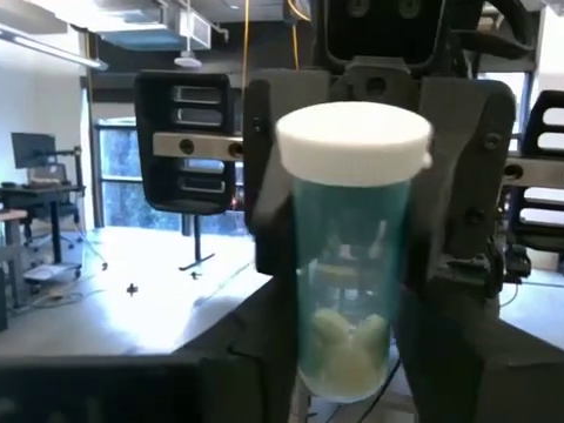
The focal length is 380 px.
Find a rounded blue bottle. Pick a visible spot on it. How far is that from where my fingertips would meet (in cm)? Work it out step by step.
Where the fingertips would meet: at (344, 281), depth ≈ 11.0 cm
Rounded blue bottle: at (354, 142), depth ≈ 6.4 cm
Ahead = object depth − fingertip depth = 6.4 − 11.0 = -4.6 cm
Right of the fingertips ≈ -0.3 cm
Down from the fingertips ≈ -3.1 cm
Straight-line distance = √(ahead² + right² + down²) = √((-4.6)² + (-0.3)² + (-3.1)²) = 5.6 cm
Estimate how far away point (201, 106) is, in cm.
15.7
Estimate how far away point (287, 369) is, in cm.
8.0
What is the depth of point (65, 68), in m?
4.593
